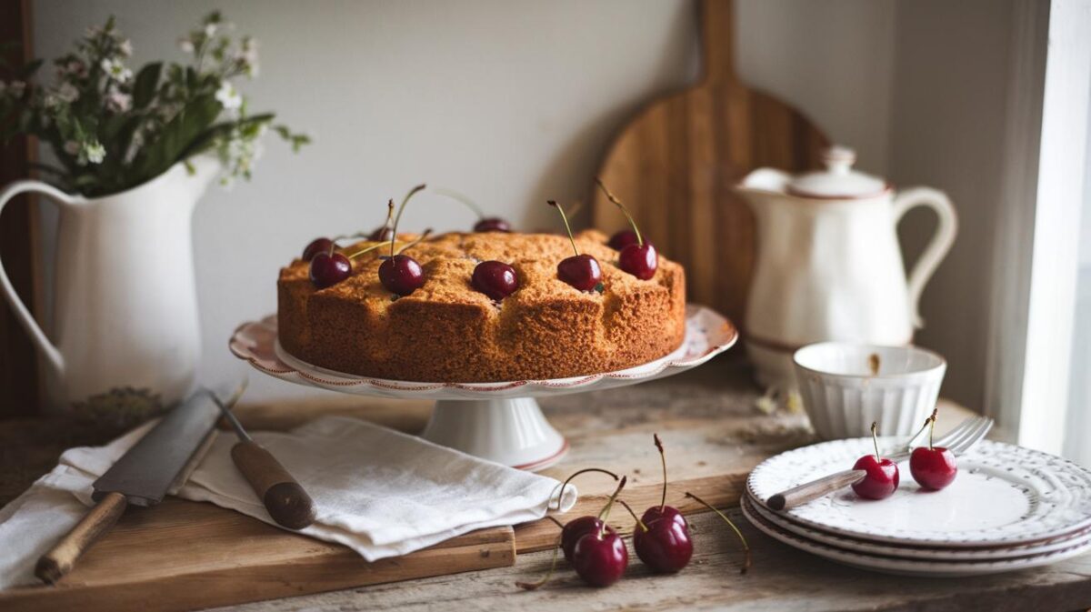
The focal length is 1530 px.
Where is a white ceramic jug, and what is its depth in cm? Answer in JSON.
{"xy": [834, 261], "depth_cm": 100.2}
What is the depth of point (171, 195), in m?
0.945
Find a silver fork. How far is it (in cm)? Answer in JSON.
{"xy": [852, 476], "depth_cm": 79.8}
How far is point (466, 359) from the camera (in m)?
0.827
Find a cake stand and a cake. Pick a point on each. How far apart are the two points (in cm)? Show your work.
Cake stand: at (486, 405), depth ≈ 89.4 cm
Cake: at (476, 318), depth ≈ 82.1 cm
Difference across the image ≈ 5.1 cm
Depth difference = 89.4 - 82.1 = 7.3 cm
Total distance = √(difference across the image² + depth difference²) = √(5.1² + 7.3²) = 8.9 cm
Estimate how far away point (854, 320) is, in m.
1.004
